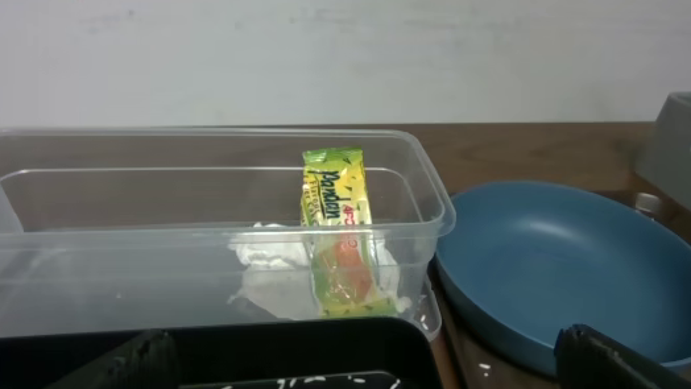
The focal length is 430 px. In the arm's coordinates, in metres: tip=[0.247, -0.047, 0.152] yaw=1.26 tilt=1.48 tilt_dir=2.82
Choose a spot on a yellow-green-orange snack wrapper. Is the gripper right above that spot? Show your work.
Yellow-green-orange snack wrapper: at (332, 203)
Spot straight below the gripper: below the image
Offset right in the image ≈ -0.015 m
Offset up in the image ≈ 0.202 m
Image right, in the arm's axes = (cos(yaw), sin(yaw)) = (cos(1.26), sin(1.26)) = (0.306, 0.952)
Image up, in the arm's axes = (-sin(yaw), cos(yaw)) = (-0.952, 0.306)
Move = offset right × image right + offset up × image up = -0.015 × (0.306, 0.952) + 0.202 × (-0.952, 0.306) = (-0.197, 0.048) m
New position = tip + move = (0.247, -0.047) + (-0.197, 0.048) = (0.050, 0.001) m
Length of the move = √((-0.197)² + 0.048²) = 0.203 m
Lined up (within 0.02 m)? 0.203 ≥ 0.02, so no
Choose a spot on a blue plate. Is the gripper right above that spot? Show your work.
Blue plate: at (555, 259)
Spot straight below the gripper: below the image
Offset right in the image ≈ 0.181 m
Offset up in the image ≈ 0.228 m
Image right, in the arm's axes = (cos(yaw), sin(yaw)) = (cos(1.26), sin(1.26)) = (0.306, 0.952)
Image up, in the arm's axes = (-sin(yaw), cos(yaw)) = (-0.952, 0.306)
Move = offset right × image right + offset up × image up = 0.181 × (0.306, 0.952) + 0.228 × (-0.952, 0.306) = (-0.162, 0.242) m
New position = tip + move = (0.247, -0.047) + (-0.162, 0.242) = (0.085, 0.195) m
Length of the move = √((-0.162)² + 0.242²) = 0.291 m
Lined up (within 0.02 m)? 0.291 ≥ 0.02, so no
